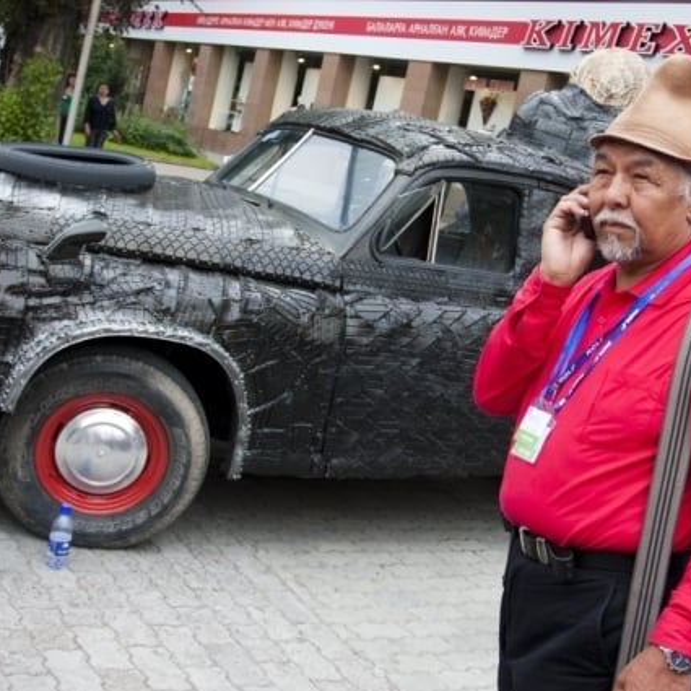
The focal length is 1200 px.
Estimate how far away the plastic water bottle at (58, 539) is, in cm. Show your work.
Endpoints: (63, 503), (57, 568)
True span ~ 27.1 cm
Apparent span = sqrt((63 - 57)**2 + (568 - 503)**2) = 65 px
Distance from the camera = focal length * true span / apparent span = 1200 * 27.1 / 65 = 500.3 cm
